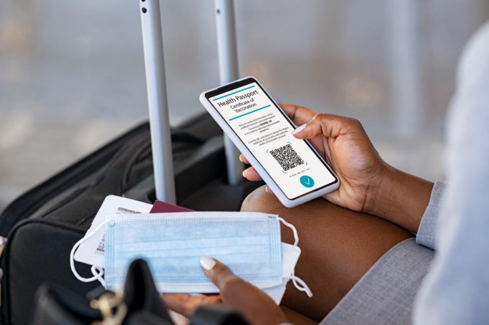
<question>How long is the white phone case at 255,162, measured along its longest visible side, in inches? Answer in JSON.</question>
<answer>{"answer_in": 5.9}</answer>
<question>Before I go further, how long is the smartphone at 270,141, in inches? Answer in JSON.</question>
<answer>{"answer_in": 5.8}</answer>
